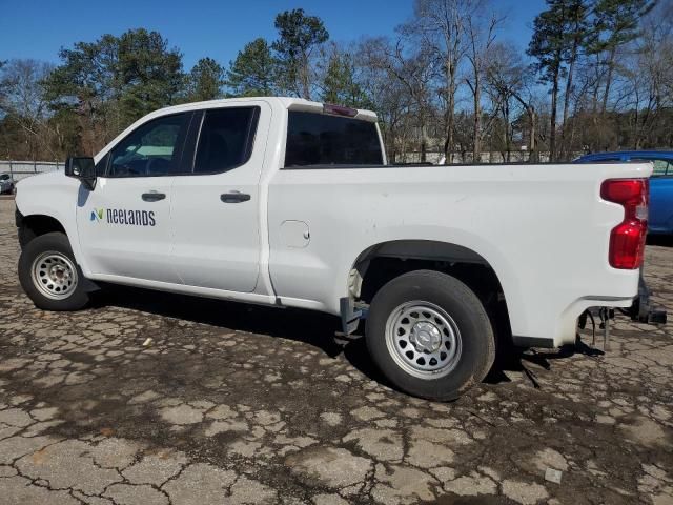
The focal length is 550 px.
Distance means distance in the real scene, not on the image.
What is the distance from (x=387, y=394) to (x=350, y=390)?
0.83ft

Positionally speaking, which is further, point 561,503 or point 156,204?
point 156,204

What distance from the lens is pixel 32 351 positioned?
4.51 meters

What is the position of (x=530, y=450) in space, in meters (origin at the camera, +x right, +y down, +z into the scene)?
(1.06, 1.09, 3.02)

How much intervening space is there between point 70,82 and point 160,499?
6501cm

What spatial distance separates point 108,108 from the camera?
56.6 m

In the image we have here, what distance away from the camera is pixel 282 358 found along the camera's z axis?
440 cm

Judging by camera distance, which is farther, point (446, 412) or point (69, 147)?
point (69, 147)

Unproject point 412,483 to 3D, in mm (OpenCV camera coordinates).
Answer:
(378, 1144, 2732)

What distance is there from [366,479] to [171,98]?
55.5 m

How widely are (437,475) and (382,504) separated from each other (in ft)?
1.27

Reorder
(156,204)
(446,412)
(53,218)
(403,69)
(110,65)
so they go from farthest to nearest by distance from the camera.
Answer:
(110,65) > (403,69) > (53,218) > (156,204) > (446,412)

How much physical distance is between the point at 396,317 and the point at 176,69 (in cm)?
5665

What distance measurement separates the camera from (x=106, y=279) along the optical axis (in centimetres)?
508

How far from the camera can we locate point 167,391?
3764mm

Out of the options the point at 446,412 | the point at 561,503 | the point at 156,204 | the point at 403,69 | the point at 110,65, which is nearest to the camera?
the point at 561,503

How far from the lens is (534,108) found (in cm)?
4216

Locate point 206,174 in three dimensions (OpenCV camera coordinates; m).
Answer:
(-1.01, -0.61, 4.31)

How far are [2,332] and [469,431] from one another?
4.23 m

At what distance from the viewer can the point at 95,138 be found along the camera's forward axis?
2128 inches

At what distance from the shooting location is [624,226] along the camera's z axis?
289 centimetres

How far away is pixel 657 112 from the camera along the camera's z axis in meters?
41.0

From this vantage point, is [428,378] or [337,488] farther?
[428,378]
